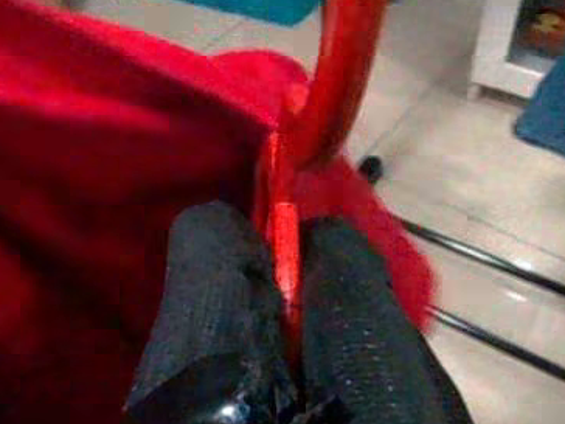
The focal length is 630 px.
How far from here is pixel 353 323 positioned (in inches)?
2.69

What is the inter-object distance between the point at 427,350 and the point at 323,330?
12mm

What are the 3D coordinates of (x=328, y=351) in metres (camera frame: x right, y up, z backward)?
(0.004, -0.014, -0.066)

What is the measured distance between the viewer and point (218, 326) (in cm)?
6.4

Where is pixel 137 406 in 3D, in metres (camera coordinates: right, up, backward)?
(-0.015, -0.020, -0.064)

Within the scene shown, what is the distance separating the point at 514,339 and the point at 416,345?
3.058 ft

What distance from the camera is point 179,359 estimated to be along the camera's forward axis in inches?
2.47

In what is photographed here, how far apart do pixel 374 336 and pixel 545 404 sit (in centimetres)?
90.5

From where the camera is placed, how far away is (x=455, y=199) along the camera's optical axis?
3.588ft

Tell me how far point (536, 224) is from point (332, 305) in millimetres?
1056

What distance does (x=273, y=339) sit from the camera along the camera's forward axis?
0.07 m

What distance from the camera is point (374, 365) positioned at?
6.4cm

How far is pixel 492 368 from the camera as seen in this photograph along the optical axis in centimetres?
90.6

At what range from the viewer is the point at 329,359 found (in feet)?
0.21

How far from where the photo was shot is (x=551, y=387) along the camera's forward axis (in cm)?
88.5

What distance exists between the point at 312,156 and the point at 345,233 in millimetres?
12

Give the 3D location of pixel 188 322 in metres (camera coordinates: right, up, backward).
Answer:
(-0.010, -0.011, -0.065)
